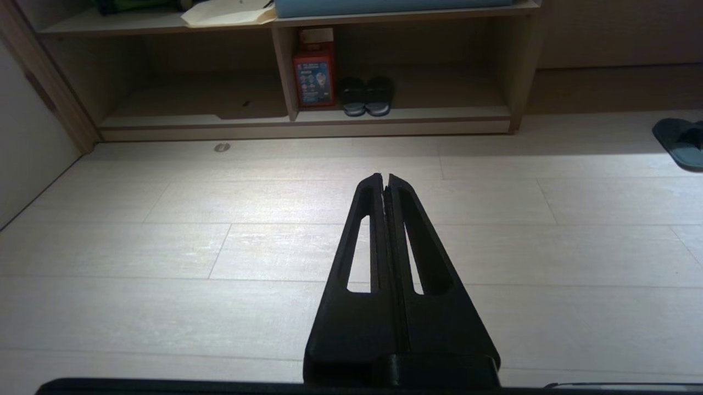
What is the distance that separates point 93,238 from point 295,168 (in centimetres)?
64.7

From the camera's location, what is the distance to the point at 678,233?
934 millimetres

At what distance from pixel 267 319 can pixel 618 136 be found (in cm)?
131.3

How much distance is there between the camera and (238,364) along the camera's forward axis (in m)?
0.76

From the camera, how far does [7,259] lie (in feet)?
3.34

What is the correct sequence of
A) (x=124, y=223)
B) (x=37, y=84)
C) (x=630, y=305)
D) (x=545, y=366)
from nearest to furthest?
(x=545, y=366), (x=630, y=305), (x=124, y=223), (x=37, y=84)

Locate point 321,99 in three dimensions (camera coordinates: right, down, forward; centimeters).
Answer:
(-12.2, -38.8, 137.6)

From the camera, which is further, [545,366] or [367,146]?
[367,146]

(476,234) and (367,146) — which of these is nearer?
(476,234)

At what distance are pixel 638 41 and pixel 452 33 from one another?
808 mm

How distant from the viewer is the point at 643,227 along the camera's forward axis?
958 mm

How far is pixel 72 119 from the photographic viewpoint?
1.33 m

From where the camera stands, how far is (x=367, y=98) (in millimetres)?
1359

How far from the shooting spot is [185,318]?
84.6 cm

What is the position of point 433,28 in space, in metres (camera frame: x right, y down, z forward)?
(0.347, -0.743, 1.541)

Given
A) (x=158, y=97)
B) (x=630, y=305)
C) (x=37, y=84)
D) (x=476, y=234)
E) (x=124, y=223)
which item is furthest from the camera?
(x=158, y=97)

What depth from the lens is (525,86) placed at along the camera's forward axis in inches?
46.74

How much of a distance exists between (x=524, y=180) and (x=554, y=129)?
34.0 centimetres

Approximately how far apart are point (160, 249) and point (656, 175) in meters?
1.51

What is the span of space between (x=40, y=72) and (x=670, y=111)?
2.27 metres

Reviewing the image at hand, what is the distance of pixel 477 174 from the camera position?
3.818 ft

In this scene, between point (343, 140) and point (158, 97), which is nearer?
point (343, 140)

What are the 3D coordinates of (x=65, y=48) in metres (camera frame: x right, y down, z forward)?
(-1.034, -0.547, 1.271)
